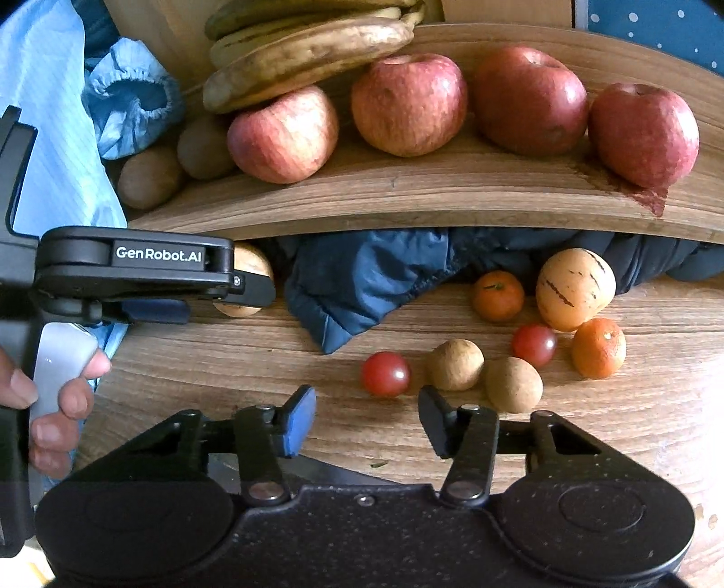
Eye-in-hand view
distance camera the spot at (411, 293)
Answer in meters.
0.199 meters

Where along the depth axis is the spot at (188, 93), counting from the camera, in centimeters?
19.2 centimeters

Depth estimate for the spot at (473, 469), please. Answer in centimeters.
6.3 centimeters

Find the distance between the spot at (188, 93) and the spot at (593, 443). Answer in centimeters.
30.5 centimeters

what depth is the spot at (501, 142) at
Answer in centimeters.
16.0 centimeters

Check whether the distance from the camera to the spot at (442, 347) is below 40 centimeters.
yes

